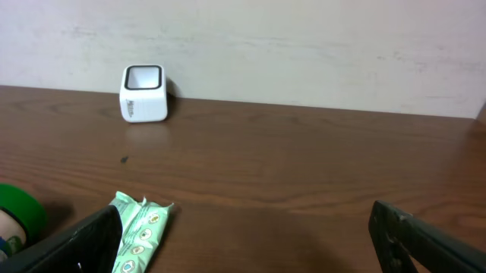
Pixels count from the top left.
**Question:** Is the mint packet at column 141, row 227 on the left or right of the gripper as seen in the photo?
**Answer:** Left

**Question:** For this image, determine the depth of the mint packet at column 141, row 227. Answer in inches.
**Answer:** 10.2 inches

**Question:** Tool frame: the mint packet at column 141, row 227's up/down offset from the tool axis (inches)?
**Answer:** 4.9 inches down

